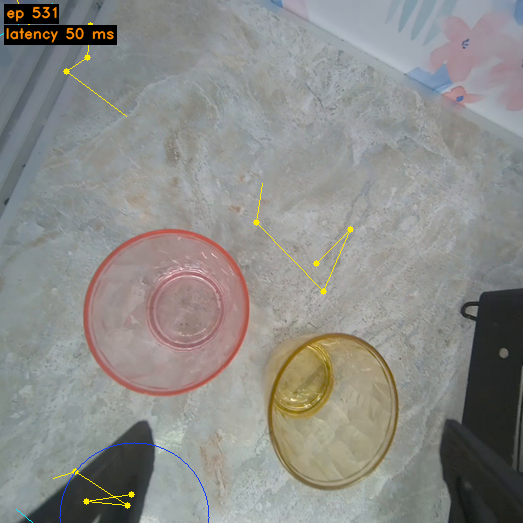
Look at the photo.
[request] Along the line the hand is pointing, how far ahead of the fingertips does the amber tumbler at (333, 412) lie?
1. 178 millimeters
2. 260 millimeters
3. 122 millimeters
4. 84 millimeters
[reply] 3
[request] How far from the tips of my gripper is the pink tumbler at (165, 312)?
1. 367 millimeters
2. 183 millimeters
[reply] 2
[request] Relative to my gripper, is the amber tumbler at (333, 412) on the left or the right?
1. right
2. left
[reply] 1
